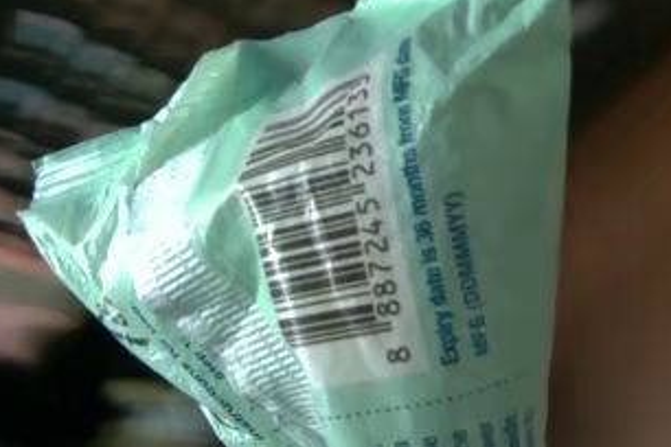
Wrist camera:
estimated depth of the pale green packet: 2.7in.
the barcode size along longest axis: 1.1in.
